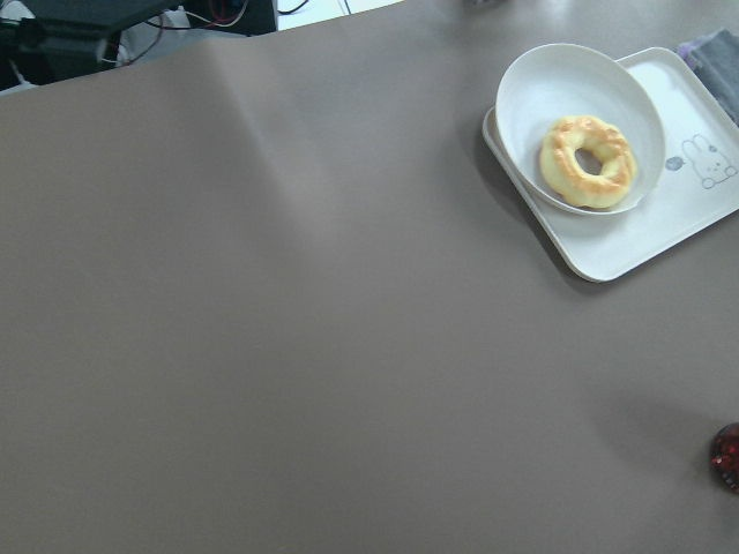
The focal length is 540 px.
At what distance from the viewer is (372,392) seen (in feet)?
1.480

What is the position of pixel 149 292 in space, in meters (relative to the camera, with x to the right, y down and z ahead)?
(-0.184, 0.010, 0.448)

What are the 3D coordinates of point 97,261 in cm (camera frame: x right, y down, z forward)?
(-22.8, -1.6, 44.9)

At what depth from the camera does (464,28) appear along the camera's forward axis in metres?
0.621

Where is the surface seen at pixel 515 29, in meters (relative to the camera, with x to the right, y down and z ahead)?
(0.172, -0.297, 0.635)

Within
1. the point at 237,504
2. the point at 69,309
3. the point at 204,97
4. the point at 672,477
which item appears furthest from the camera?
the point at 204,97

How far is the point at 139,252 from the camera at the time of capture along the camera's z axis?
0.459 m

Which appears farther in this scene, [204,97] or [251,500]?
[204,97]

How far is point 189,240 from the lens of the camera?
0.470m

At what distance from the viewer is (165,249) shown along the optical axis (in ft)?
1.520

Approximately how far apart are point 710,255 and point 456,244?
0.932ft

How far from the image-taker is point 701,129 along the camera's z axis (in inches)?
24.95

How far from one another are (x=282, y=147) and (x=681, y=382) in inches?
17.46

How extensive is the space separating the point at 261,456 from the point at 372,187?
26.5 cm

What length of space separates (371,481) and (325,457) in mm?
41

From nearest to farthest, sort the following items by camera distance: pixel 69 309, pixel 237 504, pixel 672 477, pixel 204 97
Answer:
1. pixel 237 504
2. pixel 69 309
3. pixel 672 477
4. pixel 204 97

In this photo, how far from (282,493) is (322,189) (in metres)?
0.270

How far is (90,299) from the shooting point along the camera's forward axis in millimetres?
437

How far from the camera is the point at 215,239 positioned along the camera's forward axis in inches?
18.70

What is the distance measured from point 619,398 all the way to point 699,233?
22.1 centimetres

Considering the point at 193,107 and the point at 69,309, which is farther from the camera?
the point at 193,107

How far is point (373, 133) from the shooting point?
0.546 m

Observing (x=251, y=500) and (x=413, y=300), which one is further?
(x=413, y=300)
